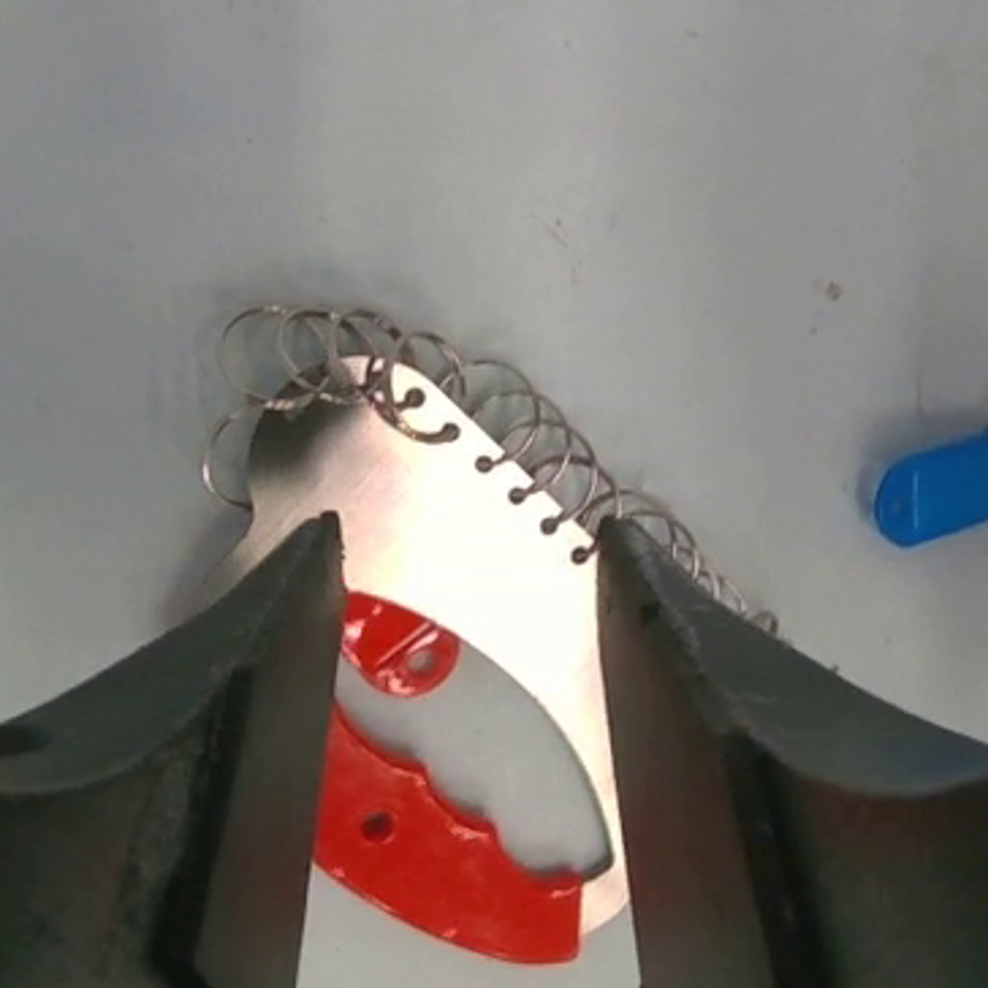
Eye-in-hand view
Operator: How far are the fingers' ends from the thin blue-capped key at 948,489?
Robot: Around 154mm.
